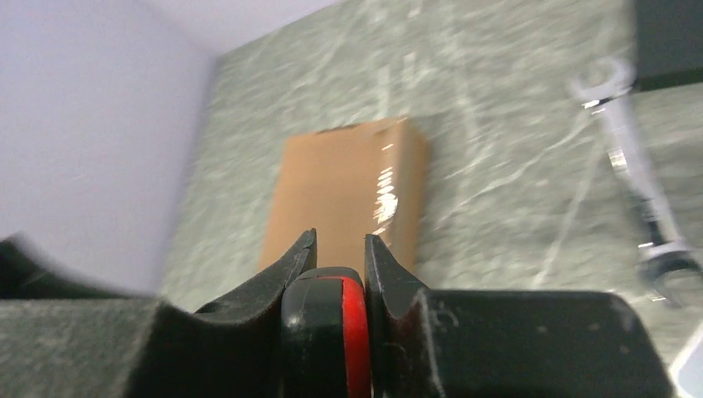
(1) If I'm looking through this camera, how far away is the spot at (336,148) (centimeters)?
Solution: 42.5 centimeters
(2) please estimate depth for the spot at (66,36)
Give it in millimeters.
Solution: 611 millimeters
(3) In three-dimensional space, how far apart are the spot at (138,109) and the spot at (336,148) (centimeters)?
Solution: 50.5 centimeters
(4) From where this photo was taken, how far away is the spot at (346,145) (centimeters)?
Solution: 41.6 centimeters
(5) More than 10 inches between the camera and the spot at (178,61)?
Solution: yes
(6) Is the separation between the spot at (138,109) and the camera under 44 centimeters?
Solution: no
